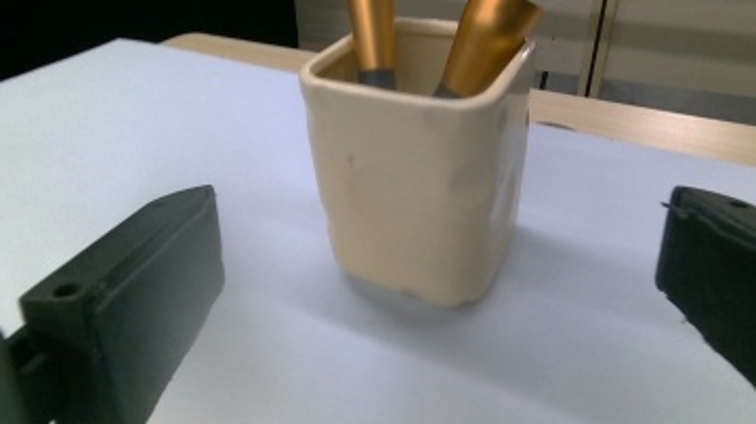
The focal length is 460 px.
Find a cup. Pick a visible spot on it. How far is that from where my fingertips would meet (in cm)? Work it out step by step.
Where the fingertips would meet: pixel (433, 206), depth ≈ 11.2 cm
Cup: pixel (418, 156), depth ≈ 16.1 cm
Ahead = object depth − fingertip depth = 16.1 − 11.2 = 4.9 cm
Right of the fingertips ≈ -0.1 cm
Down from the fingertips ≈ -1.4 cm
Distance = √(ahead² + right² + down²) = √(4.9² + (-0.1)² + (-1.4)²) = 5.1 cm
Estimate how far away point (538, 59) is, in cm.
143.6
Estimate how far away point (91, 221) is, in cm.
28.3
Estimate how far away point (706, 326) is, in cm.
7.9
